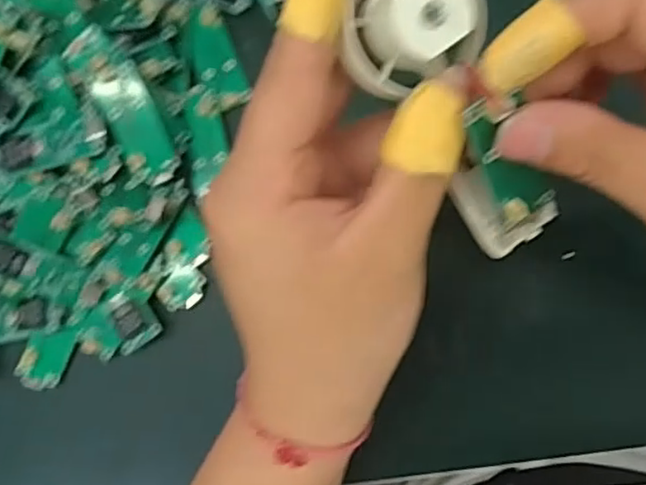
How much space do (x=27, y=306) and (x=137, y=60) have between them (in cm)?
11.7

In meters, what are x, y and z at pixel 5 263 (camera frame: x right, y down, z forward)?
(-0.130, 0.009, 0.284)

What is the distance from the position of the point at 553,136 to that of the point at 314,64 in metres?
0.063

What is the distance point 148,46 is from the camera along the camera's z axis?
288 millimetres

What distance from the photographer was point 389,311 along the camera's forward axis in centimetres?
17.6

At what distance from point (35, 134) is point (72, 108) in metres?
0.018

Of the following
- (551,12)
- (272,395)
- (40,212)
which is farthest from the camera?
(40,212)

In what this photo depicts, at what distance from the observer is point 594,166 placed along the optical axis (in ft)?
0.515

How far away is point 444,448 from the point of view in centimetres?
30.6

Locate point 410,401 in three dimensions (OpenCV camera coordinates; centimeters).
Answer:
(4.4, 7.9, 31.1)

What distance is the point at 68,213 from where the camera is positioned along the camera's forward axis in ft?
0.912

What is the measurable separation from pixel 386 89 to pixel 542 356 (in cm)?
19.4

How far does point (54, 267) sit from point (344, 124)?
163 millimetres

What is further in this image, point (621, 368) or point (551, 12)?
point (621, 368)

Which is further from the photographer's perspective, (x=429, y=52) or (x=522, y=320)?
(x=522, y=320)

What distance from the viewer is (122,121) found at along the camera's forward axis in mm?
278

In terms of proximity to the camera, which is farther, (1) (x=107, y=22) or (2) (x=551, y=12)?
(1) (x=107, y=22)

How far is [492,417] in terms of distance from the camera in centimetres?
30.8

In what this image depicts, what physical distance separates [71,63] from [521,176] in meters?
0.201

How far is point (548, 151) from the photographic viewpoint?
0.524ft

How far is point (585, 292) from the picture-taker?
30.6 centimetres

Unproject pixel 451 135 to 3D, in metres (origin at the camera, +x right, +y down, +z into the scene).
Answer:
(0.033, -0.028, 0.162)

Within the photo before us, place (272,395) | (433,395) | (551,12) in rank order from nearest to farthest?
(551,12), (272,395), (433,395)
